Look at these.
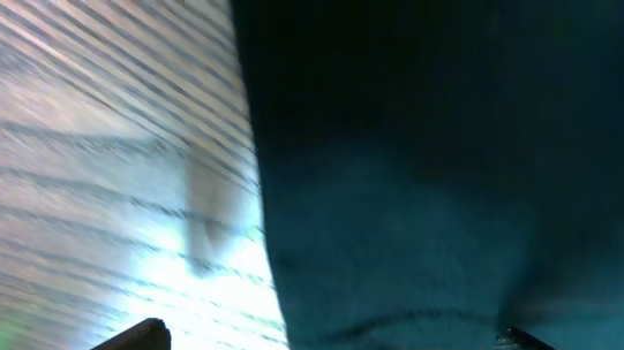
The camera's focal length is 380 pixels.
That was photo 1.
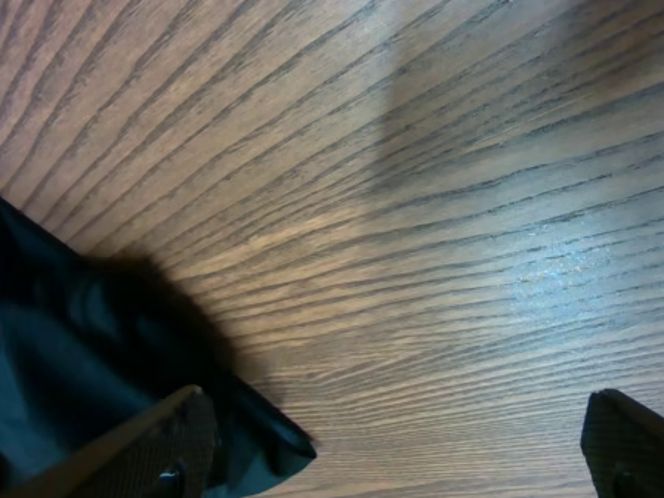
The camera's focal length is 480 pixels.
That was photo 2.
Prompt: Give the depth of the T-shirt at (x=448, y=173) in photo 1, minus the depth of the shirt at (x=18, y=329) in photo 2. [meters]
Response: -0.109

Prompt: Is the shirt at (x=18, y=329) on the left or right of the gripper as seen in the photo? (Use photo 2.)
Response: left

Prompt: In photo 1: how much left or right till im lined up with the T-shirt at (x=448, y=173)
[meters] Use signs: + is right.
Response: 0.027

